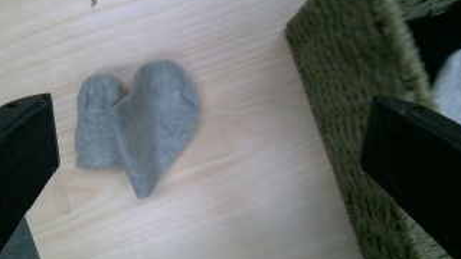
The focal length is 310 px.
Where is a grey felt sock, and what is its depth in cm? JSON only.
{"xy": [147, 123], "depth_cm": 23.2}
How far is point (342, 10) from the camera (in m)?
0.152
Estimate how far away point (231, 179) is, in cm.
24.1
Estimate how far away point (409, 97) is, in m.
0.127
